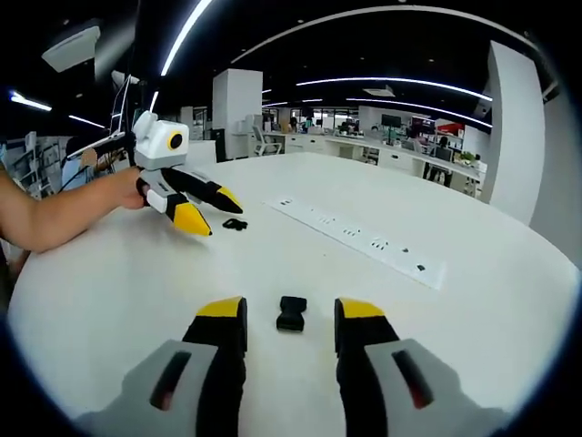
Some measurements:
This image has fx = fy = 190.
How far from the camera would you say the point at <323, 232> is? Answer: The depth is 0.238m.
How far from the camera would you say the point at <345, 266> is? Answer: The depth is 0.180m.
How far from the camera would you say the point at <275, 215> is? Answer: The depth is 0.281m.
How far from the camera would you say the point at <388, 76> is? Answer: The depth is 3.141m.
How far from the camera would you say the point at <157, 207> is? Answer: The depth is 0.182m.
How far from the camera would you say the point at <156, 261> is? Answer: The depth is 0.172m.
